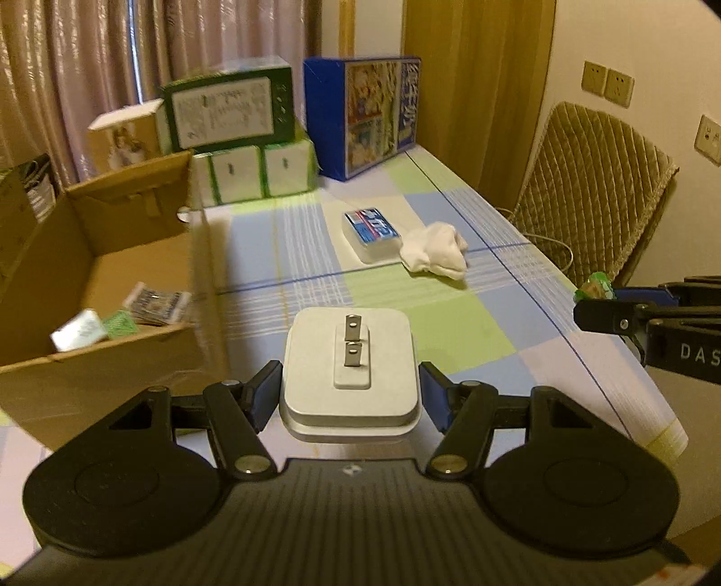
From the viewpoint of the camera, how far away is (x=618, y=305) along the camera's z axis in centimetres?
13.5

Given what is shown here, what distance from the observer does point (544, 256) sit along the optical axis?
0.454 metres

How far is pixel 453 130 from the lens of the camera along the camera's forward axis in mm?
811

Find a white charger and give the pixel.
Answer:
(349, 361)

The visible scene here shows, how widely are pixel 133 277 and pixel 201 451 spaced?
279 mm

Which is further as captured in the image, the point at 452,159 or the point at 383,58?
the point at 452,159

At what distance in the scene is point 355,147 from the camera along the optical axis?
57.1cm

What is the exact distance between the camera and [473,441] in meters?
0.067

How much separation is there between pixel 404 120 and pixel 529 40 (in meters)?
0.513

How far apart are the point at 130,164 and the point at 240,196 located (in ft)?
0.697

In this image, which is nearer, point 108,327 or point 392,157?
point 108,327

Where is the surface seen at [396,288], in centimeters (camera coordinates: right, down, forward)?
(5.3, 0.4, 39.6)

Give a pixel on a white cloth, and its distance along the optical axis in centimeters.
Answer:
(435, 252), 38.6 centimeters

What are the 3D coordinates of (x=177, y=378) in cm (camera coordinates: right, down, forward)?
(-11.6, 6.3, 19.7)

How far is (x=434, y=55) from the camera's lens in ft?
2.144

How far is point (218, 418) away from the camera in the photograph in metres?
0.076

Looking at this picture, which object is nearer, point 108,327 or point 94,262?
point 108,327

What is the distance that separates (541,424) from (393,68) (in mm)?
662

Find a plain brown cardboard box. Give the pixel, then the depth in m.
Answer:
[135,234], 0.430 m

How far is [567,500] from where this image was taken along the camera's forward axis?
0.136 ft
